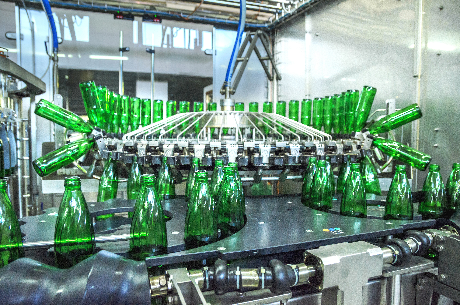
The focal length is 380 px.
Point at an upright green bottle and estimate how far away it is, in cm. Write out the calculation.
Pixel: (72, 227)
Endpoints: (72, 266), (74, 176)
Apparent span = sqrt((74 - 72)**2 + (266 - 176)**2) = 90 px
True span ~ 20.4 cm
Distance = focal length * true span / apparent span = 380 * 20.4 / 90 = 86.1 cm
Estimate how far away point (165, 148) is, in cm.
113.3
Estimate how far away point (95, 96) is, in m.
1.281
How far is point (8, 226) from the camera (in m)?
0.842
